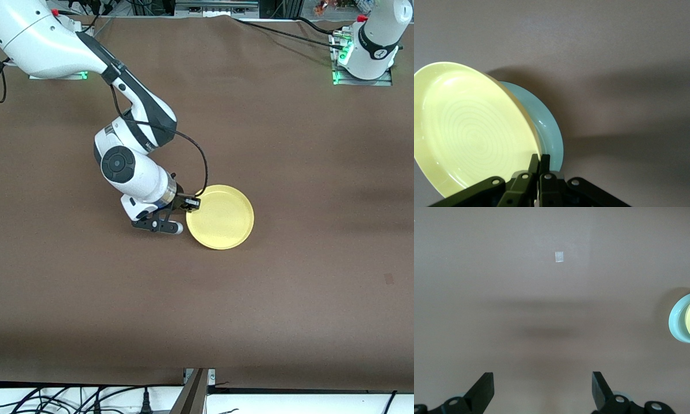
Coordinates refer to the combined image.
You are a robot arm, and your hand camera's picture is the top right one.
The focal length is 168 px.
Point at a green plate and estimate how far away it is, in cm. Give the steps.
Pixel: (551, 133)
Edge pixels: (519, 86), (562, 161)
Apparent size = sqrt((562 - 519)**2 + (161 - 86)**2) = 86 px
Real size ~ 11.3 cm
Distance from the camera = focal length * real size / apparent size = 168 * 11.3 / 86 = 22.1 cm
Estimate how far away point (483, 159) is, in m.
0.203
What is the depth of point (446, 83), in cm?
18.3
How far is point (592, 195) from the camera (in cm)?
9.7
